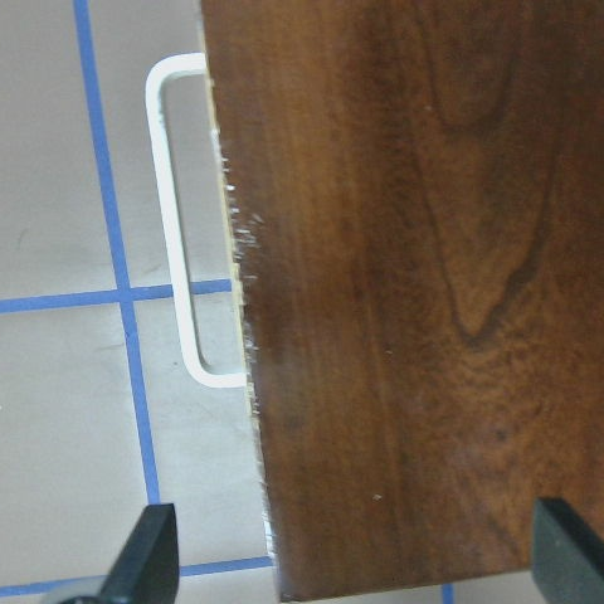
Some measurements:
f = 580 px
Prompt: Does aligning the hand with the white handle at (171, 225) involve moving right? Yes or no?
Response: No

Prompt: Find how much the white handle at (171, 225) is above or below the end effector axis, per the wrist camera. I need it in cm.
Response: Up by 8.4 centimeters

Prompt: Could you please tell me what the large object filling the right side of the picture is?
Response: A brown wooden board or panel

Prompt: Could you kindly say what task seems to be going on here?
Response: The gripper seems to be positioned near a wooden panel with a white handle, but the exact task isn't clear from this photo.

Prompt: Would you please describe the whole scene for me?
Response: A brown wood-grain panel with a worn, chipped left edge covers most of the right side of the view, and a white U-shaped handle sticks out from behind that edge. Behind it is a pale surface marked with crossing blue lines. Dark gripper fingers are visible at the lower left and lower right corners.

